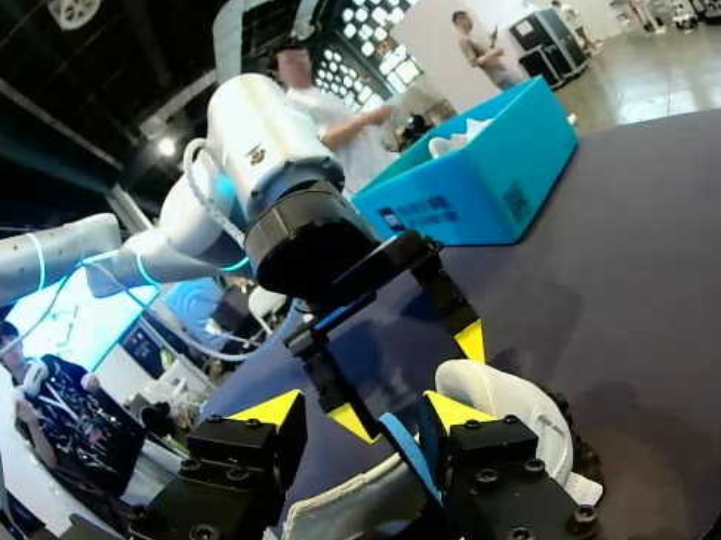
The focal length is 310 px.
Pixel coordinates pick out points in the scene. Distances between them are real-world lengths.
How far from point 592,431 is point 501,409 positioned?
11.9 cm

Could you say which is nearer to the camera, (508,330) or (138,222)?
(508,330)

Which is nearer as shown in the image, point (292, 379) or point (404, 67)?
point (292, 379)

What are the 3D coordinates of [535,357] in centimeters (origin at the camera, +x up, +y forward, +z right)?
(-7.1, 22.2, 14.4)

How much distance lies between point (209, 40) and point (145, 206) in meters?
3.838

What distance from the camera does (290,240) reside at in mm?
160

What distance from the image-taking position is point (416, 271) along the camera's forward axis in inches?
8.06

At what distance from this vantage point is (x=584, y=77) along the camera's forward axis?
133.73 inches

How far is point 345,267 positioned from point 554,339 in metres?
0.182

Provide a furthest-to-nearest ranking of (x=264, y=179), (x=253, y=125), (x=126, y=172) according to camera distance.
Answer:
(x=126, y=172), (x=253, y=125), (x=264, y=179)

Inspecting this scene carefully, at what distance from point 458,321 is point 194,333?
3.141 meters

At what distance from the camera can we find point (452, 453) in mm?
74

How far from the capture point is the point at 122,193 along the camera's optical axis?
16.579ft

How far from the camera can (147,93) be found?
4.043 m

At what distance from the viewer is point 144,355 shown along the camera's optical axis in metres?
3.582

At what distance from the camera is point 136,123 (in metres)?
4.405

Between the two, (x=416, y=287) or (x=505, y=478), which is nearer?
(x=505, y=478)

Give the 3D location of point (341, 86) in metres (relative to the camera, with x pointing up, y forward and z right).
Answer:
(4.329, 6.436, -0.462)

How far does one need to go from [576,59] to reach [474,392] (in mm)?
6290

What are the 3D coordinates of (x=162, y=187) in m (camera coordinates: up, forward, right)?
(1.989, 6.108, -4.675)

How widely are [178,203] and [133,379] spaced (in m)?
4.313

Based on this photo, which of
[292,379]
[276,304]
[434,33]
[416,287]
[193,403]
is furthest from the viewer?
[434,33]

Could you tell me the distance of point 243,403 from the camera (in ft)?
1.877
